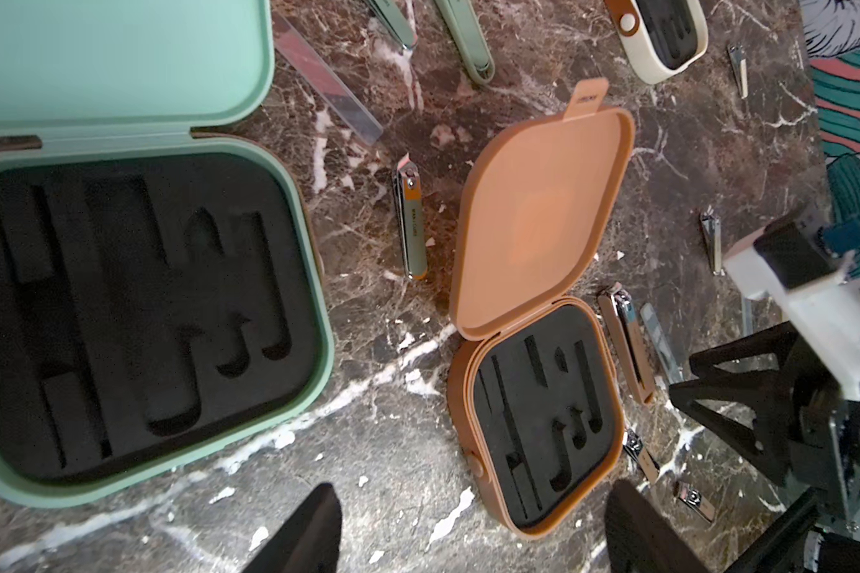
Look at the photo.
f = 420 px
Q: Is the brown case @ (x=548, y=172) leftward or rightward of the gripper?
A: The answer is right.
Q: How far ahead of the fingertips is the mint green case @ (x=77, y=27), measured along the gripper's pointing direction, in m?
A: Still 0.085 meters.
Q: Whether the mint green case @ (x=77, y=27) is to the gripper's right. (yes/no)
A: No
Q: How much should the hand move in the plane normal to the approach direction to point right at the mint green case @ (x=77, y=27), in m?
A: Go 0.122 meters left and 0.092 meters up.
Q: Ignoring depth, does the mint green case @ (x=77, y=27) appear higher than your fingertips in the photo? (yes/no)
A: Yes.
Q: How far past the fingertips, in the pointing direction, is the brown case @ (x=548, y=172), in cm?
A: That'd be 12.0 centimeters.
